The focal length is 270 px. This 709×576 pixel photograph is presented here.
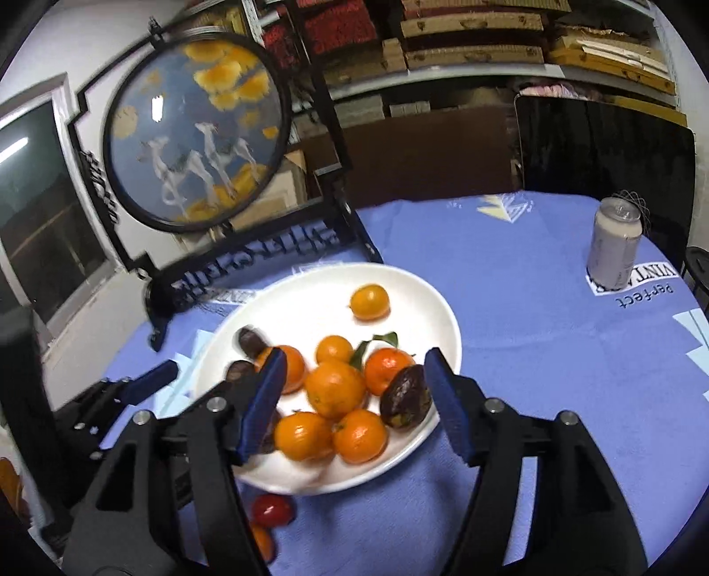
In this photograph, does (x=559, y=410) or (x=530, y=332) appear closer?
(x=559, y=410)

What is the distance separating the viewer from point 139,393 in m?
0.140

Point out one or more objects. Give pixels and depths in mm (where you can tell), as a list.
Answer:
- white can (616, 244)
- plate (426, 301): 251 mm
- dark fruit (406, 403): 153 mm
- orange (262, 543)
- small red fruit (273, 510)

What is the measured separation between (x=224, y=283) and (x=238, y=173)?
0.609 ft

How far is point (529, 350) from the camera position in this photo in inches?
7.86

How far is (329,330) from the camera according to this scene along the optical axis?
28.2 cm

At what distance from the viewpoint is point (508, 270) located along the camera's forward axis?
0.947 ft

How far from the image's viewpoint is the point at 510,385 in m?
0.182

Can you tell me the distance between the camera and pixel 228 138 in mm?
301

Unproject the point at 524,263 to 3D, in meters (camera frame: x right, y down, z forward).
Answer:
(0.209, -0.021, 0.288)

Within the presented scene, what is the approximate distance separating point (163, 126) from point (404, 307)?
15.65 inches

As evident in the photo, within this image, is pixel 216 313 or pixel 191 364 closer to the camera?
pixel 191 364

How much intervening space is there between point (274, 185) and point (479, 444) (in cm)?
122.0

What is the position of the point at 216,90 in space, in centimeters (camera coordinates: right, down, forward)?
(-18.3, -25.3, 26.0)

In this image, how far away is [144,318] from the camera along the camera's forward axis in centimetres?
104.7

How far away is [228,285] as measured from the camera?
42.3 centimetres

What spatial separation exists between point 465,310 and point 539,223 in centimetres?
22.1

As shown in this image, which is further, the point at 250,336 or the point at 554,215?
the point at 554,215
